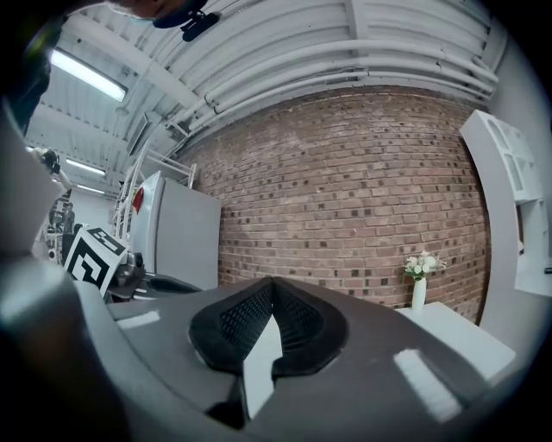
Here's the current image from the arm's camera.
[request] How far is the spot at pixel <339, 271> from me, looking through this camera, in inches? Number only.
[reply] 26.9
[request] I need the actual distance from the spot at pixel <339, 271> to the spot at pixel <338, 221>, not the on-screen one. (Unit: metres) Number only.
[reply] 0.295
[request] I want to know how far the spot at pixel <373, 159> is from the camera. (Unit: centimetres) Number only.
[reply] 69.3
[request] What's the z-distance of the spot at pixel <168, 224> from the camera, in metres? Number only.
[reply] 0.607
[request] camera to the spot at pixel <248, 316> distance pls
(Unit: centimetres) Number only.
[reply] 7.1
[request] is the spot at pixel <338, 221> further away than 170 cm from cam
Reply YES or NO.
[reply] NO
